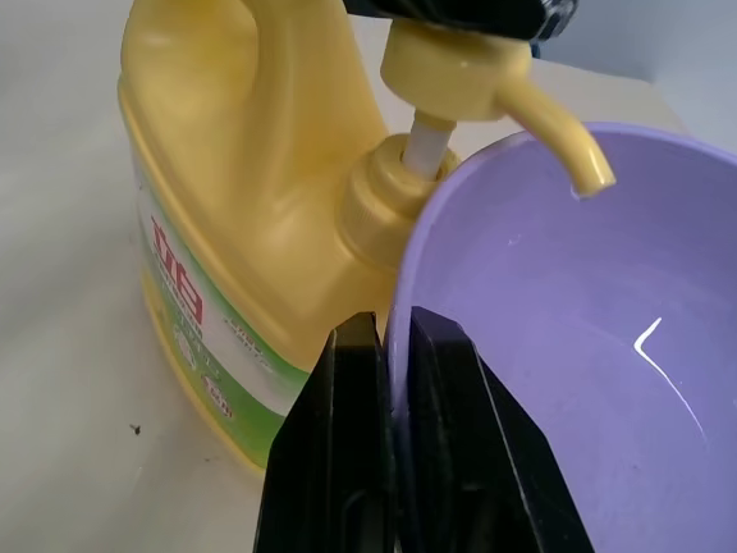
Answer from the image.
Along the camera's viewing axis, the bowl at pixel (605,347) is 5.5 inches out.
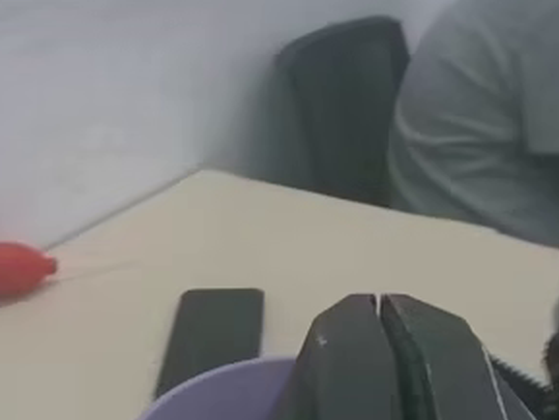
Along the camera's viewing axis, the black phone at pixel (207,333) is 23.3 inches out.
